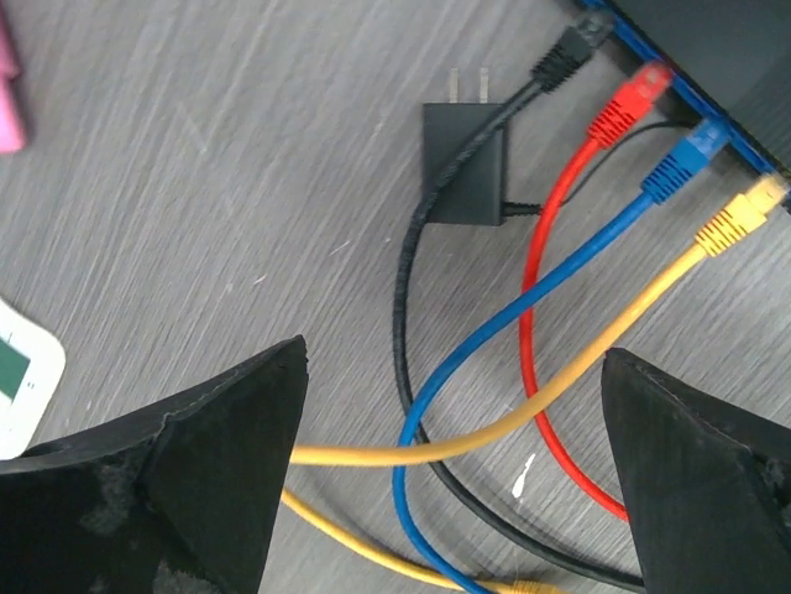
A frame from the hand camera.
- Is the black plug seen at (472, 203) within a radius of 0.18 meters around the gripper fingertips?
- yes
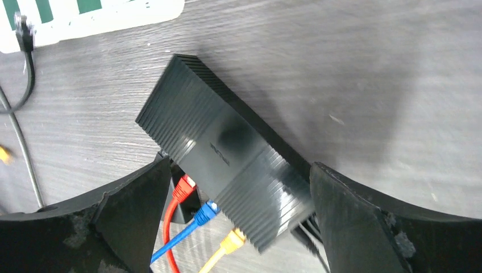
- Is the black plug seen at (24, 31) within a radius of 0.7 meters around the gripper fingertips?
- yes
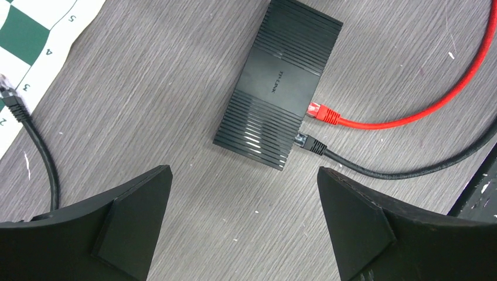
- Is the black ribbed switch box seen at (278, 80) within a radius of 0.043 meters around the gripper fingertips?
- no
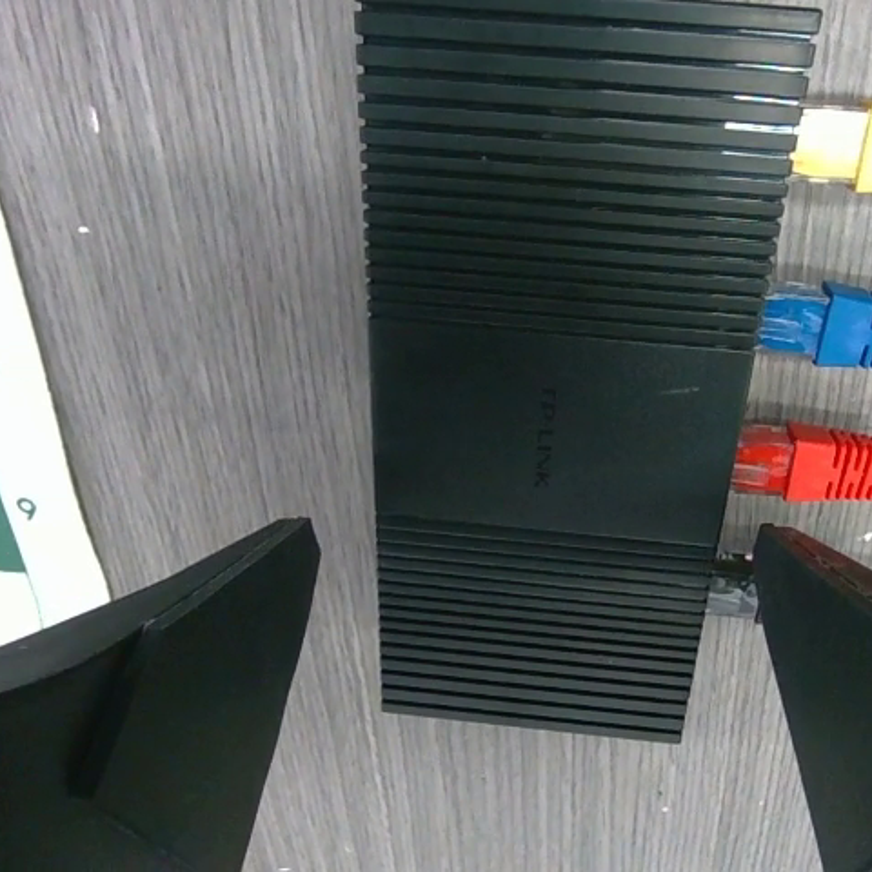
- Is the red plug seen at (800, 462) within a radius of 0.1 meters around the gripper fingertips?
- yes
